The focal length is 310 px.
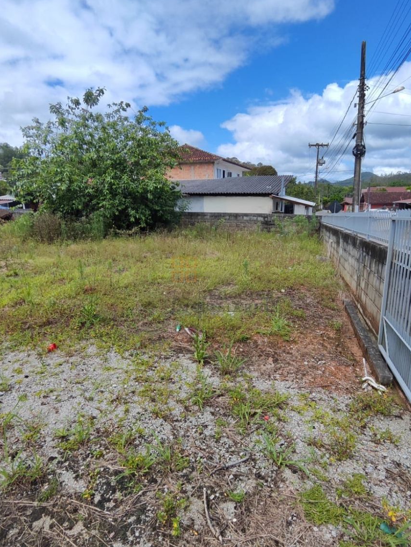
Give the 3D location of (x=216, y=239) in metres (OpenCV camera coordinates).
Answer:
(0.36, -0.98, 9.14)

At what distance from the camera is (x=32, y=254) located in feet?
23.5

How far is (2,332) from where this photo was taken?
327cm

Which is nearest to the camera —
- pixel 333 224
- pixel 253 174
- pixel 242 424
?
pixel 242 424

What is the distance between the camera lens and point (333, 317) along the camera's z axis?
11.7 ft

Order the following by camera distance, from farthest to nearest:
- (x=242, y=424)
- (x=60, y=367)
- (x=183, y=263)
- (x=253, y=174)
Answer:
1. (x=253, y=174)
2. (x=183, y=263)
3. (x=60, y=367)
4. (x=242, y=424)

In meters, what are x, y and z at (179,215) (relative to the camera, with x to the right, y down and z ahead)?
(-0.89, -2.07, 11.25)

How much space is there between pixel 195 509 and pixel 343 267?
16.0 ft

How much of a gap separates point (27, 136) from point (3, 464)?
10.4 meters

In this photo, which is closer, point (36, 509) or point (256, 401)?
point (36, 509)

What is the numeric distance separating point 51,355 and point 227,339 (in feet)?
5.25

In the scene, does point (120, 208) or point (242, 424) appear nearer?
point (242, 424)

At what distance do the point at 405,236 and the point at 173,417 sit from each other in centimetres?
200

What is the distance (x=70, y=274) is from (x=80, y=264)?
46cm

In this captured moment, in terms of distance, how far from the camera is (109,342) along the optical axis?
3031 mm

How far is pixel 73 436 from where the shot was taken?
1.80 m

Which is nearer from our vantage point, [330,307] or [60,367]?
[60,367]

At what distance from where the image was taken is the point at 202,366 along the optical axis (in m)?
2.55

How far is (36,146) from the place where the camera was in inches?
381

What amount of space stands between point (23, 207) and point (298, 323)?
522 inches

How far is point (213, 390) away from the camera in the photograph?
2.20m

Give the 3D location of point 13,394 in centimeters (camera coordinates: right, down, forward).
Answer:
(-136, 87, 225)

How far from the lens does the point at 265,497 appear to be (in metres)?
1.36
